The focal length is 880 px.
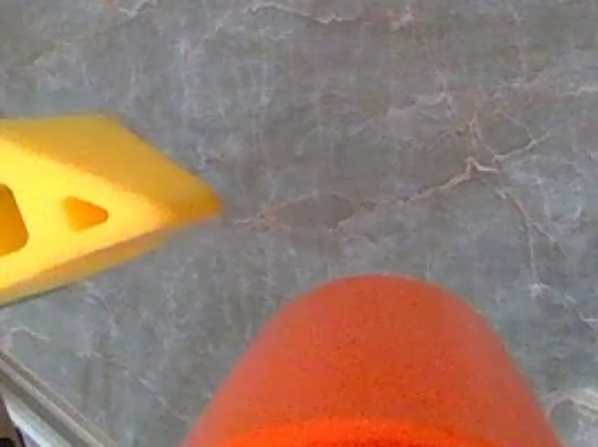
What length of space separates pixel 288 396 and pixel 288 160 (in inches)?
13.12

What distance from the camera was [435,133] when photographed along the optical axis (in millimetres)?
350

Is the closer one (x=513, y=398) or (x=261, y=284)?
(x=513, y=398)

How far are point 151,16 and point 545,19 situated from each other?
247mm

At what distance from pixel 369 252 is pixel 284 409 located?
30.3cm

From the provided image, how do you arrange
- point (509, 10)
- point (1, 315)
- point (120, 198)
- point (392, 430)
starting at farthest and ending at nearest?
point (1, 315) > point (509, 10) > point (120, 198) > point (392, 430)

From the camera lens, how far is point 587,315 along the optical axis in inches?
12.13

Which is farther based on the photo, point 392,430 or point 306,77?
point 306,77

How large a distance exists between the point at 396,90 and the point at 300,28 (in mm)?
65

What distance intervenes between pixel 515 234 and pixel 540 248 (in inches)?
0.46

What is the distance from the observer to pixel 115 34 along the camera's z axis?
1.677ft

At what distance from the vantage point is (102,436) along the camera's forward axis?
57.7 centimetres

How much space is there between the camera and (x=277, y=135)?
419 millimetres

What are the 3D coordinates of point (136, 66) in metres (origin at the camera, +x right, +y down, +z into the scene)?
(-0.091, -0.089, 0.501)

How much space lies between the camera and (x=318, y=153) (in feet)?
1.313

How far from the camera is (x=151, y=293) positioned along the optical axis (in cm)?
51.5

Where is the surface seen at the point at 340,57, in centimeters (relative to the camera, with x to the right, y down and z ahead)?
(1.9, -7.3, 38.4)

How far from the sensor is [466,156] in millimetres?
340

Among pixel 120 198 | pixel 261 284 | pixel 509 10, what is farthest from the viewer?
pixel 261 284

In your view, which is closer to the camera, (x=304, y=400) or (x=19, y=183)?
(x=304, y=400)

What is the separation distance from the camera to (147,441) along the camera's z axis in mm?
536

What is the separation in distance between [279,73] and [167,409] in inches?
8.54

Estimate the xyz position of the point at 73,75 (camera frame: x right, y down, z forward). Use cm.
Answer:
(-13.9, -9.2, 55.2)
